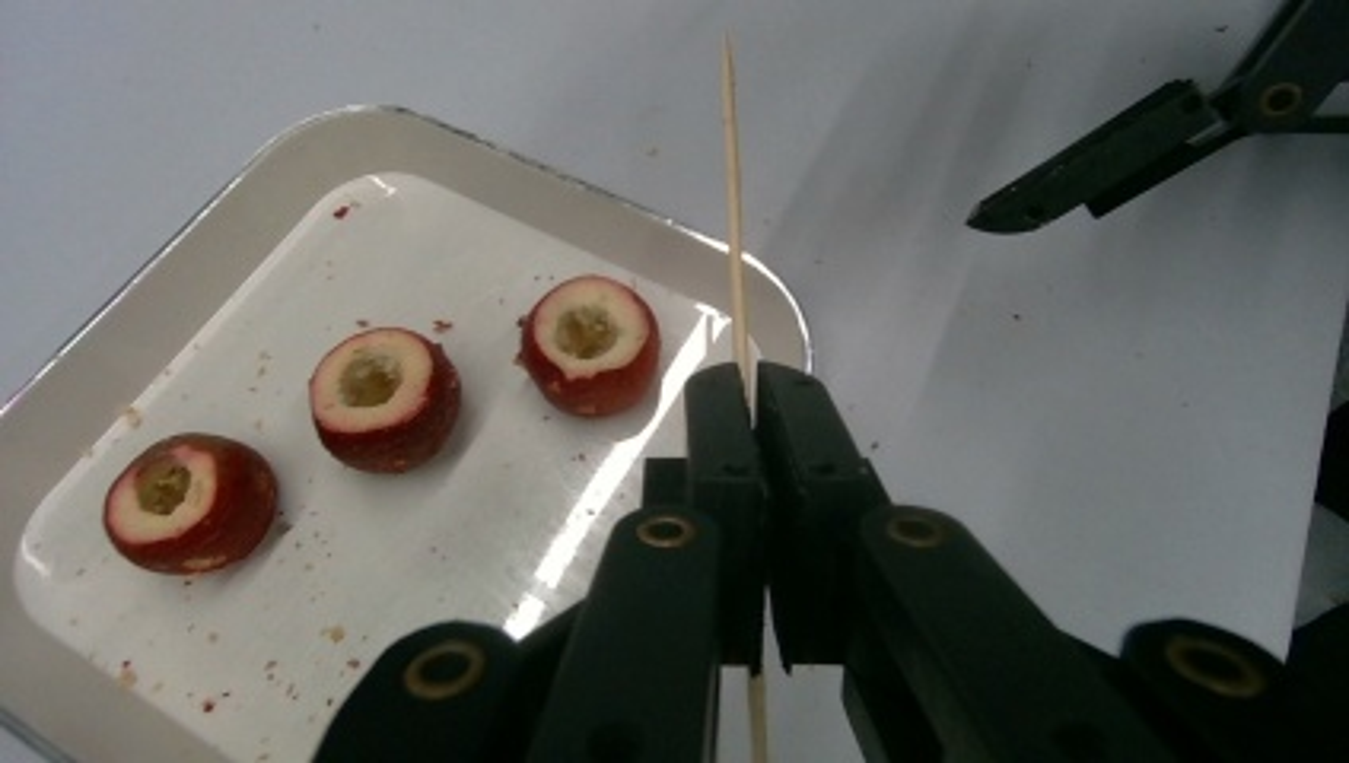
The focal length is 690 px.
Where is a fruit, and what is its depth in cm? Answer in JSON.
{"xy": [386, 376], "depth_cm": 15.1}
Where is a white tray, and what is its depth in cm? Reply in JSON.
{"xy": [386, 224], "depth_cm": 18.5}
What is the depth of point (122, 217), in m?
0.189
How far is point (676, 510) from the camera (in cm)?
7.2
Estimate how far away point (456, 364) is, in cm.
16.7
